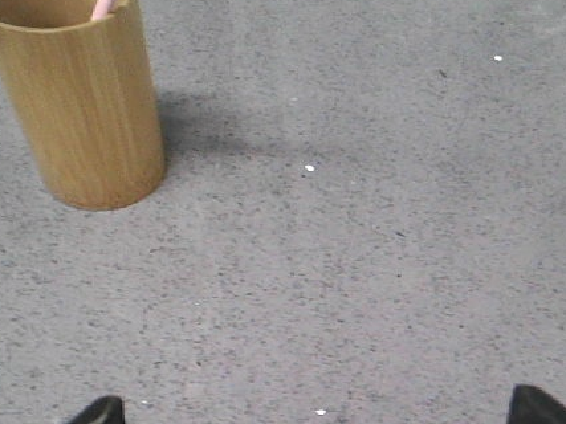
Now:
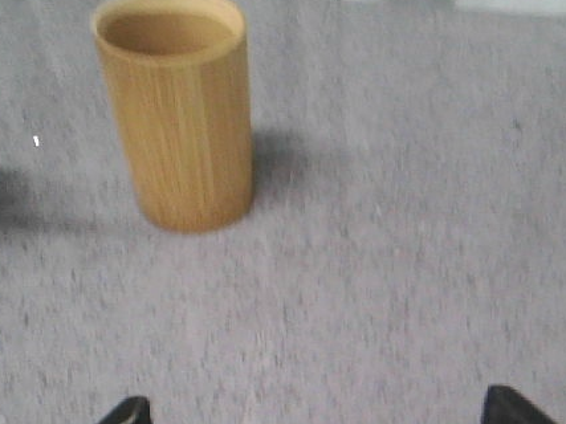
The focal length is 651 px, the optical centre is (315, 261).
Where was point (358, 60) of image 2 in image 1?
[283, 7]
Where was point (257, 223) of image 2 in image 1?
[188, 186]
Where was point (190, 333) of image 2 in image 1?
[126, 303]
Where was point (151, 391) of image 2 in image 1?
[92, 364]
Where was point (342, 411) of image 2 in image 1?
[282, 371]
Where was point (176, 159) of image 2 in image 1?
[99, 129]
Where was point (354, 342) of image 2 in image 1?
[291, 303]
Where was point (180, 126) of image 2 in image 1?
[100, 95]
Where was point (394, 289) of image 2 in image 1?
[327, 247]
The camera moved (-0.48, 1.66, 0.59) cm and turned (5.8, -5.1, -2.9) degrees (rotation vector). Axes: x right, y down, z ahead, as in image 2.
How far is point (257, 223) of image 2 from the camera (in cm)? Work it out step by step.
Same point in image 1: (188, 186)
Lens distortion: small
Corrected for the turn = (188, 186) rotated by (-5.8, 5.1, 2.9) degrees = (250, 248)
Shift in y = 248 - 223 = 25 px
Pixels from centre = 248 - 261 = -13 px
Depth = (focal length × move down - pixels from centre × move ahead) / shift = (651 × 1.66 - (-13) × 0.59) / 25 = (1080.66 - (-7.67)) / 25 = 1088.33 / 25 = 43.5 cm
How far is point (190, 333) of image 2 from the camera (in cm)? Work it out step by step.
Same point in image 1: (126, 303)
Lens distortion: small
Corrected for the turn = (126, 303) rotated by (-5.8, 5.1, 2.9) degrees = (182, 360)
Shift in y = 360 - 333 = 27 px
Pixels from centre = 360 - 261 = 99 px
Depth = (focal length × move down - pixels from centre × move ahead) / shift = (651 × 1.66 - 99 × 0.59) / 27 = (1080.66 - 58.41) / 27 = 1022.25 / 27 = 37.9 cm
